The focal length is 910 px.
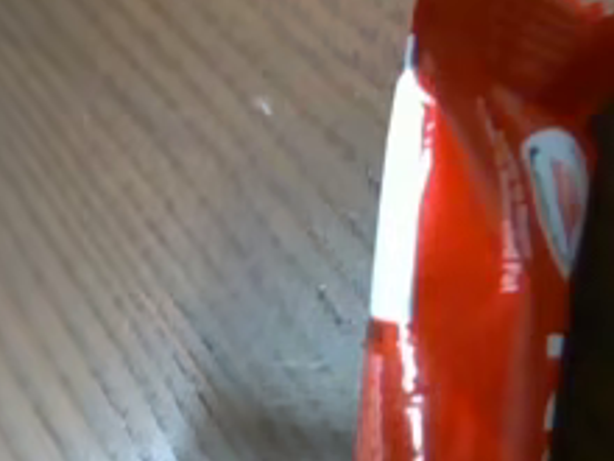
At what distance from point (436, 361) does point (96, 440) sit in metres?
0.066

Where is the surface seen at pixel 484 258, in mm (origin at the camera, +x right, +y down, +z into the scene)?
(14, 2, 83)

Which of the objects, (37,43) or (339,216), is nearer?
(339,216)

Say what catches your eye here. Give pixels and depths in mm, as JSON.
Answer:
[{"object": "packet", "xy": [461, 372], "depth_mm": 81}]

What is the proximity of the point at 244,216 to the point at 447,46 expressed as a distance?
0.145 feet

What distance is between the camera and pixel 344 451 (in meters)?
0.113

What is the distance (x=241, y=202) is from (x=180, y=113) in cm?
1.7

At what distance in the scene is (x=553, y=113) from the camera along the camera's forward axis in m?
0.090

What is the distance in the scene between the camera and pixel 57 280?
0.136 meters

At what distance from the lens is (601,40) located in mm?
92

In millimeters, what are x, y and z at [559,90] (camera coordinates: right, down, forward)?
(22, -13, 91)

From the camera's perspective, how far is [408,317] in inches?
3.25

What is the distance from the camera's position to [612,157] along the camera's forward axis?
0.104 m

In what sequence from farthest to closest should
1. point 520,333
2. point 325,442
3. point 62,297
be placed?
point 62,297 → point 325,442 → point 520,333

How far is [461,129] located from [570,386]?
34 millimetres

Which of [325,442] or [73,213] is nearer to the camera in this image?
[325,442]

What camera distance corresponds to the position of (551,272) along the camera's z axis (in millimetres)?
84

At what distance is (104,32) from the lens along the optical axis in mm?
136
